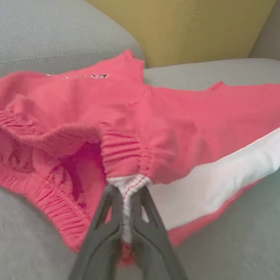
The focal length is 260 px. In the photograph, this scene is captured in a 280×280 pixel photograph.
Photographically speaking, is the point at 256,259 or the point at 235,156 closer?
the point at 256,259

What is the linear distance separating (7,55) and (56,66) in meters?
0.084

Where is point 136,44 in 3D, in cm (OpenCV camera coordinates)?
(-1.0, -22.4, 62.9)

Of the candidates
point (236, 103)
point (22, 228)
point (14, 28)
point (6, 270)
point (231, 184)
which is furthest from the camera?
point (14, 28)

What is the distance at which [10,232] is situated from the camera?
16.0 cm

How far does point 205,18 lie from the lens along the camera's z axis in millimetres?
582

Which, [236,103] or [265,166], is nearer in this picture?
[265,166]

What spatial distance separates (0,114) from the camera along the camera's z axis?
0.598 feet

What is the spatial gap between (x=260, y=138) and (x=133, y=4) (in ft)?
1.836

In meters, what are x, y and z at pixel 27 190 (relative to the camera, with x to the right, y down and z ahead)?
(-0.081, 0.036, 0.177)

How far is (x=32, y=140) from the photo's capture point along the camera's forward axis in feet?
0.541

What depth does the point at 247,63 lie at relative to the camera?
582 mm

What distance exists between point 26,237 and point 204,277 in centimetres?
12.2

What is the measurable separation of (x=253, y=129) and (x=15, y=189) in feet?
0.693

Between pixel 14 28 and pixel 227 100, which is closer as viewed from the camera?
pixel 227 100

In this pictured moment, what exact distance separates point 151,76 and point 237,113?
18.8 centimetres

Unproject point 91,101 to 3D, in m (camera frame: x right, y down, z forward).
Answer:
(-0.049, -0.039, 0.260)

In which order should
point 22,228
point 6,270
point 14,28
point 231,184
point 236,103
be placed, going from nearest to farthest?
point 6,270, point 22,228, point 231,184, point 236,103, point 14,28

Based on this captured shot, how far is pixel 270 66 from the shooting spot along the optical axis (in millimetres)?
587

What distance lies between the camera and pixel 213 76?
451mm

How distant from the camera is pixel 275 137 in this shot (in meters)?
0.239

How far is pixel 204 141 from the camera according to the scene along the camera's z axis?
221 millimetres

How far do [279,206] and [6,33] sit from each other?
497 millimetres
